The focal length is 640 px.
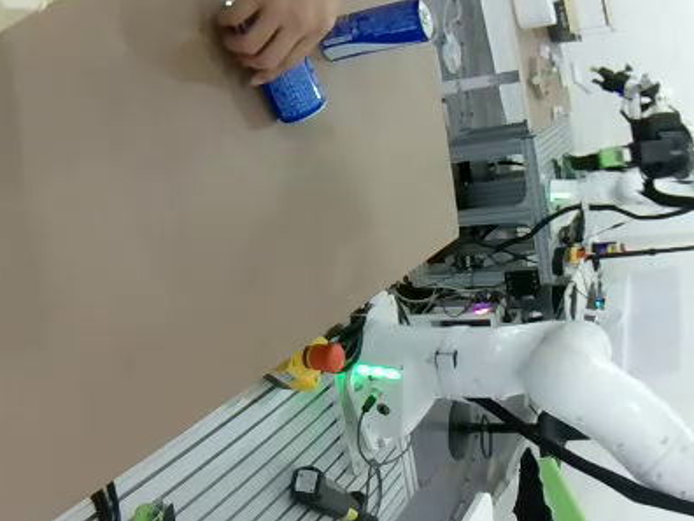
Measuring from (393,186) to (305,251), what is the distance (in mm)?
272

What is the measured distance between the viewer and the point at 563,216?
8.165ft

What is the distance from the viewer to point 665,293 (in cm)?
268.7

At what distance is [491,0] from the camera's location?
3.870 meters

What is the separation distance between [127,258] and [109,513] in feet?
0.880

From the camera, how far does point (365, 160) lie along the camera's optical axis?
3.195ft

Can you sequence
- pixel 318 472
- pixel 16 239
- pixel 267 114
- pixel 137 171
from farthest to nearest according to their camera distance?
pixel 318 472 → pixel 267 114 → pixel 137 171 → pixel 16 239

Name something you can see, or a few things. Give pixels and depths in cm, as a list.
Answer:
- upright blue can (375, 28): 75.2 cm

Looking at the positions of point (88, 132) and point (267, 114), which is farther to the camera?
point (267, 114)

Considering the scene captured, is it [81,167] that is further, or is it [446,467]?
[446,467]

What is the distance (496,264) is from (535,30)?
0.996m

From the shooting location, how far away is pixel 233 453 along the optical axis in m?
0.821

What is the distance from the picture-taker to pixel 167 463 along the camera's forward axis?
0.728 meters

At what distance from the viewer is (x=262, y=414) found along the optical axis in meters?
0.880

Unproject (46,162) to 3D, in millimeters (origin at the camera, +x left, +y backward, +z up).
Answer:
(223, -433, 73)

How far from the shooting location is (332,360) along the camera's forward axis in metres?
0.860

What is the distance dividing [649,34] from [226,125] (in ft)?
11.932

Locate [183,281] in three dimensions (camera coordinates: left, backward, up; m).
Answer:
(0.155, -0.589, -0.020)
